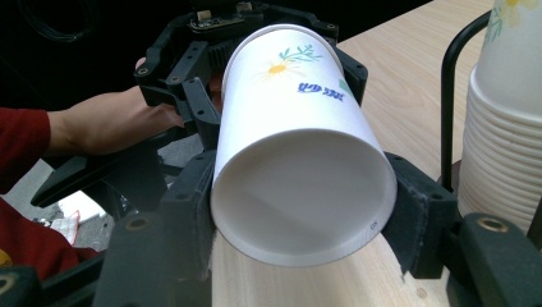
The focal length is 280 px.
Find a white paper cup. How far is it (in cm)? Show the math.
Location: (303, 195)
Edges: (213, 187), (362, 113)
Size in the image = √((362 − 213)² + (187 − 113)²) = 166 px
Physical size ≈ 4.1 cm
Distance = focal length × physical size / size in the image = 280 × 4.1 / 166 = 6.9 cm
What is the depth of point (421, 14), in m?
0.445
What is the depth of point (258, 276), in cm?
22.7
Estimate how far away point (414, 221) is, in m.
0.069
